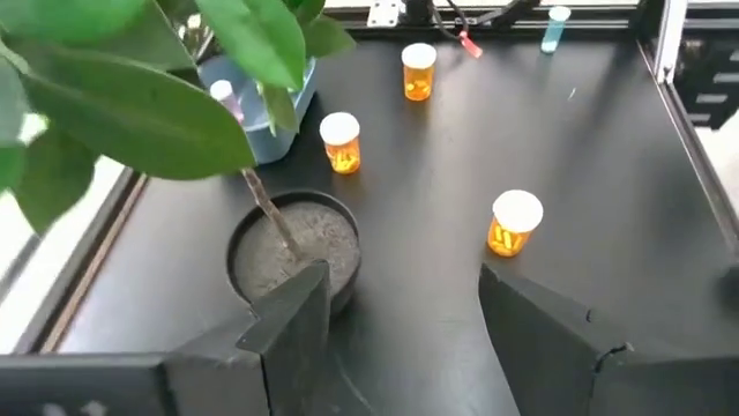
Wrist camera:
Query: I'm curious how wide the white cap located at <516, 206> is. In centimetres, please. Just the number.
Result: 4.6
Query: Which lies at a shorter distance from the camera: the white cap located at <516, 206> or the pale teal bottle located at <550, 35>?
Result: white cap
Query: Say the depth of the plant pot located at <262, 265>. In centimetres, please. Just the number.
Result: 33.5
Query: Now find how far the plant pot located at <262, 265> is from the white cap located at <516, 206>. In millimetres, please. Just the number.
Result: 250
